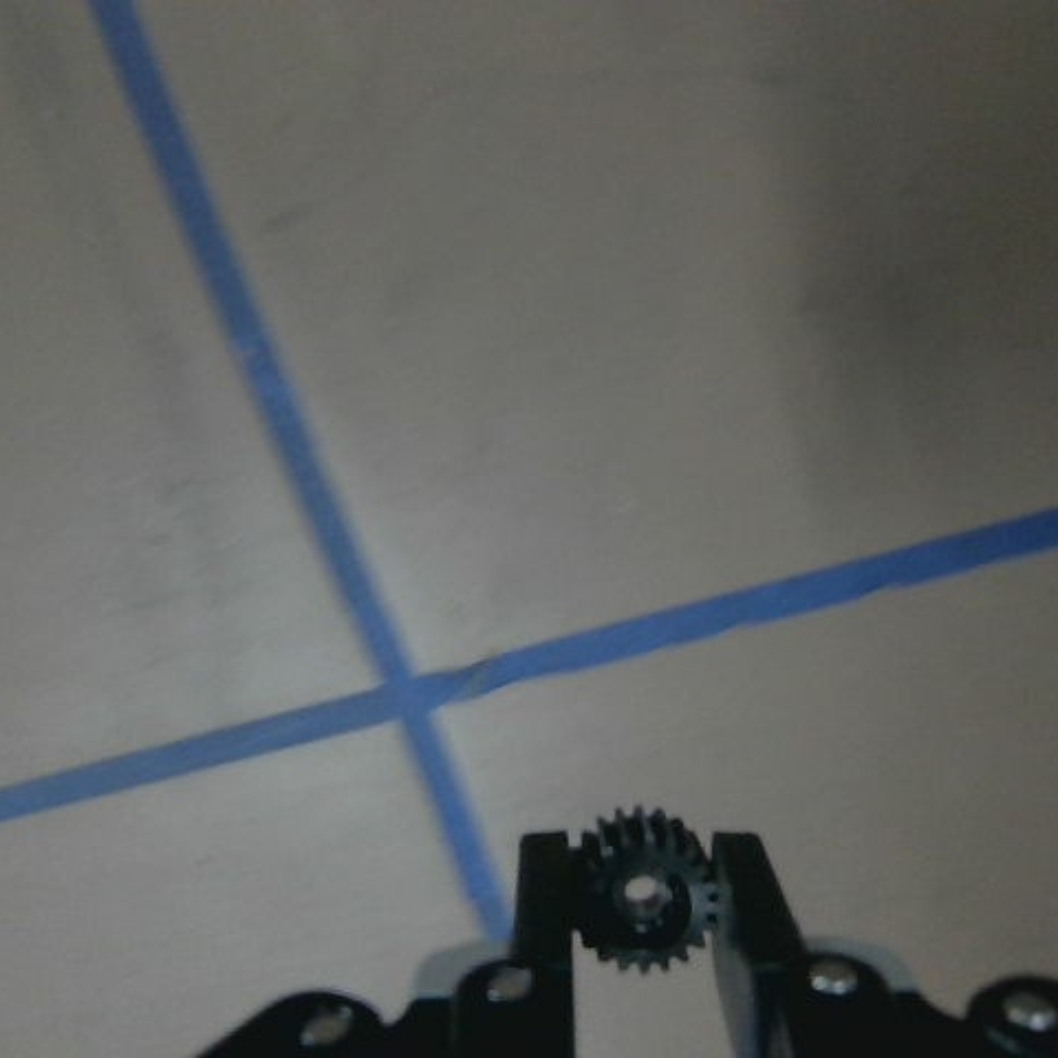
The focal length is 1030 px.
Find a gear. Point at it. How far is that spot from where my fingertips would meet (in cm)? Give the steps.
Where the fingertips would meet: pixel (639, 898), depth ≈ 16.0 cm
Gear: pixel (651, 898), depth ≈ 14.0 cm
Ahead = object depth - fingertip depth = 14.0 - 16.0 = -2.0 cm
Right of the fingertips ≈ 0.0 cm
Down from the fingertips ≈ -0.7 cm
Distance = sqrt(ahead^2 + right^2 + down^2) = sqrt((-2.0)^2 + 0.0^2 + (-0.7)^2) = 2.1 cm
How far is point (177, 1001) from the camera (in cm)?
30.2
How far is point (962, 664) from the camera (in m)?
0.25
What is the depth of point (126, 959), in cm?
29.9
